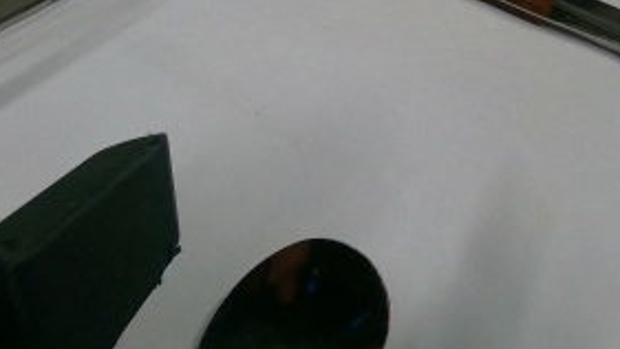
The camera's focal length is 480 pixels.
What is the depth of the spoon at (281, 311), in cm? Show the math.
Physical size ≈ 3.9 cm
Edges: (217, 311), (387, 311)
Size in pixels = 387 - 217 = 170 px
Depth = focal length · physical size / size in pixels = 480 · 3.9 / 170 = 11.0 cm
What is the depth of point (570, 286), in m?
0.138
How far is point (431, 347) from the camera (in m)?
0.123
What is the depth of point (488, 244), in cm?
14.3
